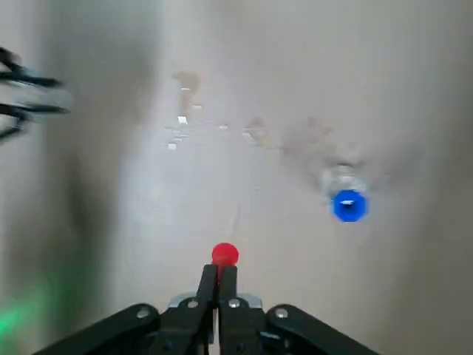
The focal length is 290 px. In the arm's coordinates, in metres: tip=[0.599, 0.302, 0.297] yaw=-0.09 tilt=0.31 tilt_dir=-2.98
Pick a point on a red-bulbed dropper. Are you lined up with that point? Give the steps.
Red-bulbed dropper: pixel (225, 254)
Spot straight below the gripper: (290, 179)
Offset right in the image ≈ -0.004 m
Offset up in the image ≈ 0.006 m, after correcting for the viewing angle (in raw pixels, the point is below the landing spot)
Image right, in the arm's axes = (cos(yaw), sin(yaw)) = (cos(-0.09), sin(-0.09)) = (0.996, -0.090)
Image up, in the arm's axes = (-sin(yaw), cos(yaw)) = (0.090, 0.996)
Move = offset right × image right + offset up × image up = -0.004 × (0.996, -0.090) + 0.006 × (0.090, 0.996) = (-0.003, 0.006) m
Target = tip + move = (0.599, 0.302) + (-0.003, 0.006) = (0.596, 0.308) m
Length of the move = √((-0.003)² + 0.006²) = 0.007 m
Lined up (within 0.02 m)? 0.007 < 0.02, so yes
